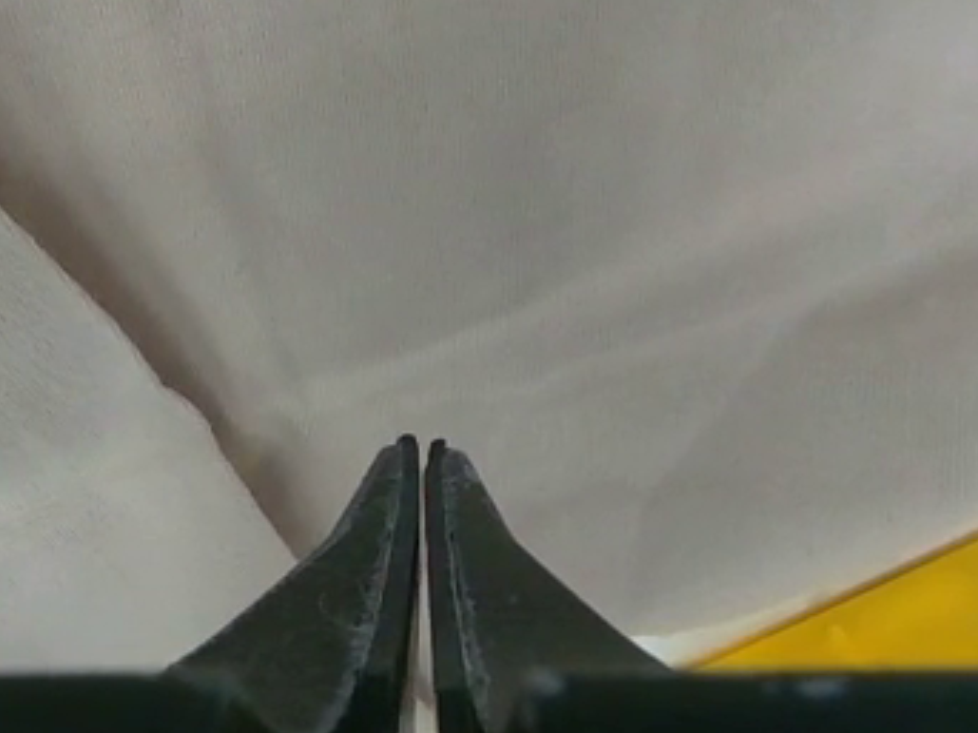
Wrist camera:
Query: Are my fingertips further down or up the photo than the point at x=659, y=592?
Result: In the photo, the fingertips appear further up.
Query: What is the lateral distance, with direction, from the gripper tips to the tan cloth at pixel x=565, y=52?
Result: Around 1.9 centimetres right.
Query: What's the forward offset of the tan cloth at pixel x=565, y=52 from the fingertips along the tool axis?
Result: About 4.3 centimetres along the axis.
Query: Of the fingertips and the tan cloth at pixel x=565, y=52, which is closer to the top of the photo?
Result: The tan cloth at pixel x=565, y=52 is nearer the top of the photo than the fingertips.
